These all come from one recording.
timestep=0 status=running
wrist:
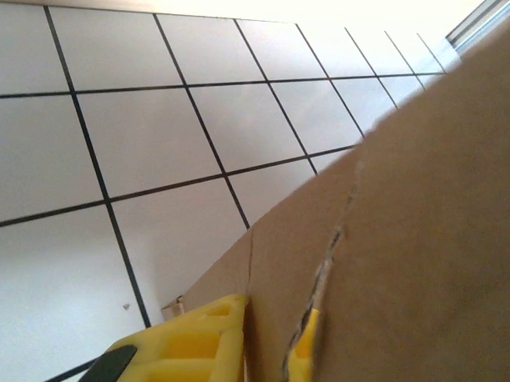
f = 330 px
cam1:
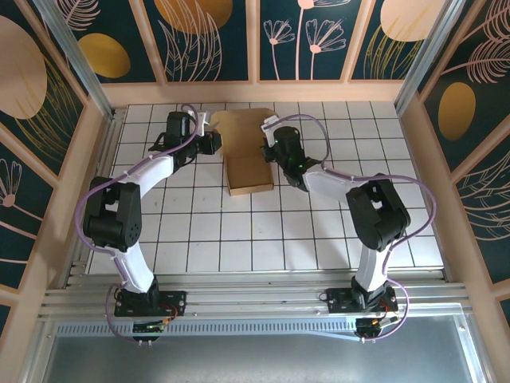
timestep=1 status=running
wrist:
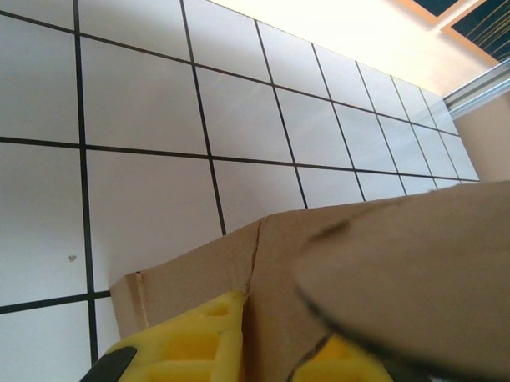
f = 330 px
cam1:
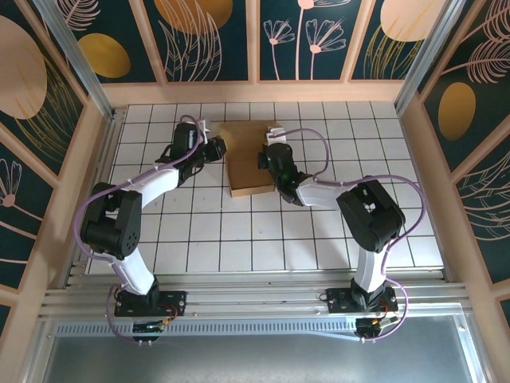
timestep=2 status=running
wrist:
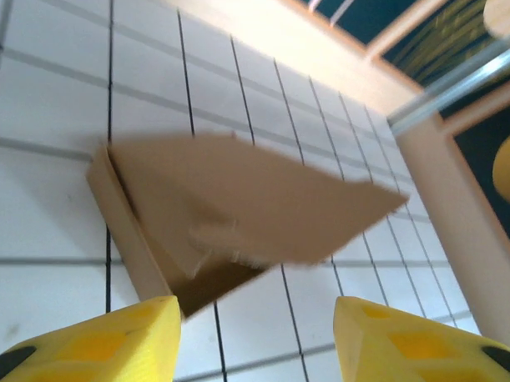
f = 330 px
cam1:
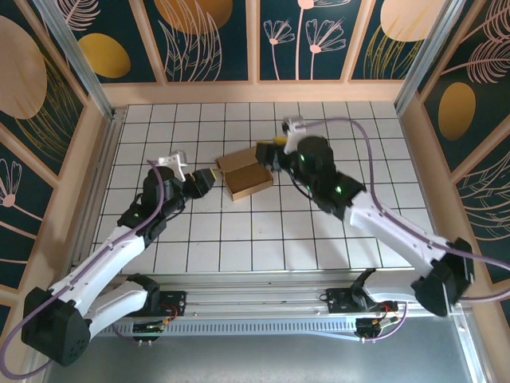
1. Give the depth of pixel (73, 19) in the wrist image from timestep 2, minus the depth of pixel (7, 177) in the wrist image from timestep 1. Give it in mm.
180 millimeters
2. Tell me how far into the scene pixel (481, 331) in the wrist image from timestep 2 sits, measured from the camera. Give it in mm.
673 millimeters
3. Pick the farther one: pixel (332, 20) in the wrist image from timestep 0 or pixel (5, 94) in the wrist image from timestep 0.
pixel (332, 20) in the wrist image from timestep 0
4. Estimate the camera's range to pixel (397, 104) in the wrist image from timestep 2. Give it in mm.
836 millimeters
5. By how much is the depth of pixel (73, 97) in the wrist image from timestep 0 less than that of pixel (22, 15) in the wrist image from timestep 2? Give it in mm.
69 millimeters
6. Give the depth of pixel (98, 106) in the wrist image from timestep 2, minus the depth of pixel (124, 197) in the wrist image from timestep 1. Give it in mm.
113 millimeters
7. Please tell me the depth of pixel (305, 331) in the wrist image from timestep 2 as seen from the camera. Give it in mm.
374 millimeters
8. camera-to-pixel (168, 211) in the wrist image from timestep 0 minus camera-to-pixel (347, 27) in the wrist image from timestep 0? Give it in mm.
-253 millimeters
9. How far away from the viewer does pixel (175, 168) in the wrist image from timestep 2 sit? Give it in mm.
246 millimeters
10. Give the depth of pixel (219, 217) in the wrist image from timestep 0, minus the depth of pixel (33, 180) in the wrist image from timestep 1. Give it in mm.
73 millimeters
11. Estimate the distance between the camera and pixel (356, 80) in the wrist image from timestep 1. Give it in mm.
497 millimeters
